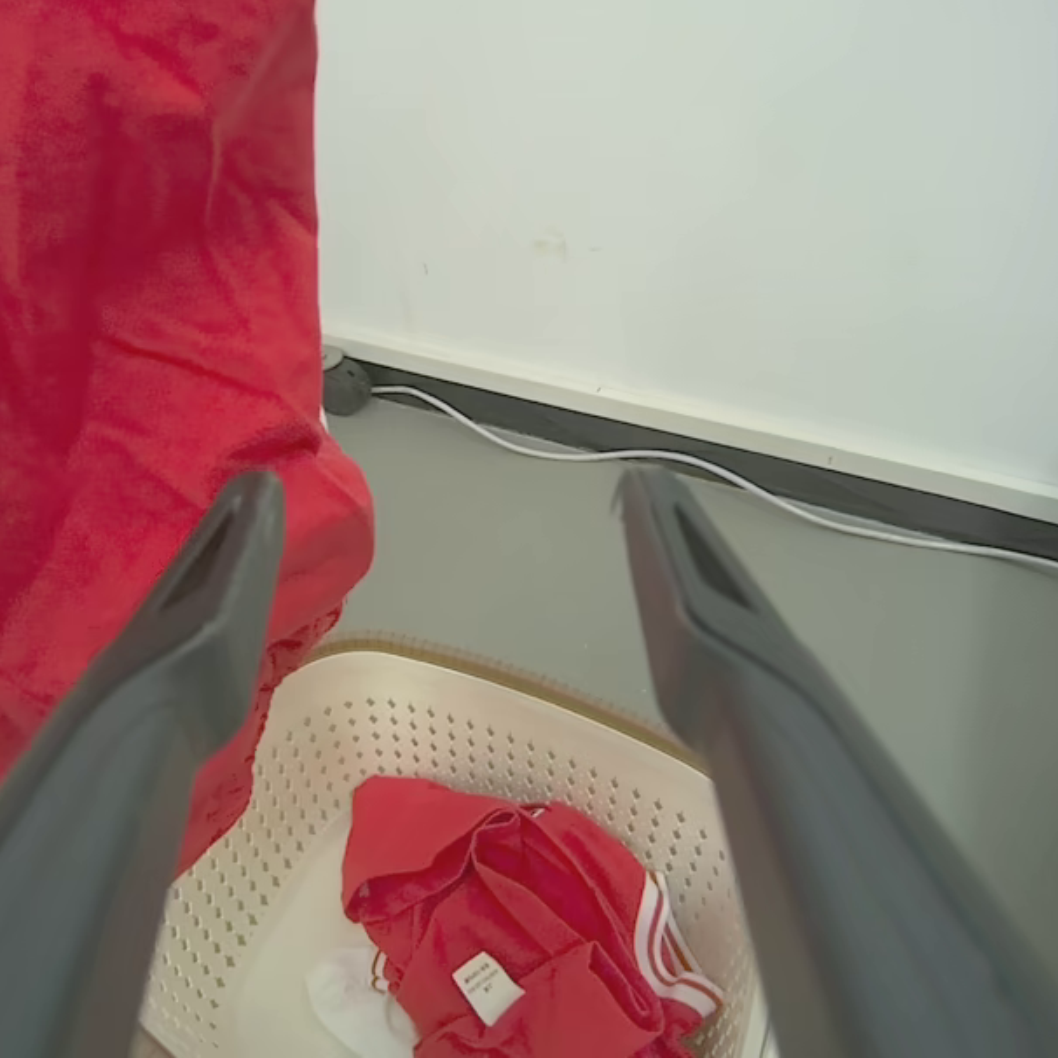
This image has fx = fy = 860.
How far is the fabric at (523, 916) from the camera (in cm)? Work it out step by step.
Actual size ≈ 16.4 cm
Opposite edges: (348, 916), (669, 916)
Size in pixels = 669 - 348 = 321 px
Distance from the camera = focal length · actual size / size in pixels = 860 · 16.4 / 321 = 43.9 cm
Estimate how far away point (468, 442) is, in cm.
78.2
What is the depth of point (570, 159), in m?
0.63
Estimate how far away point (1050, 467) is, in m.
0.58
